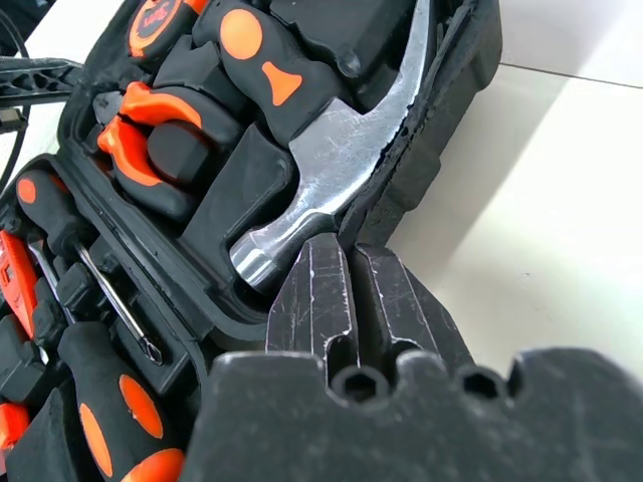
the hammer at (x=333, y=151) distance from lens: 0.114 m.
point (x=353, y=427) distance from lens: 0.044 m.
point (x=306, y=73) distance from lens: 0.134 m.
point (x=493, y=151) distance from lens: 0.130 m.
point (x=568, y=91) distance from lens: 0.126 m.
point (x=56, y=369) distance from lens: 0.171 m.
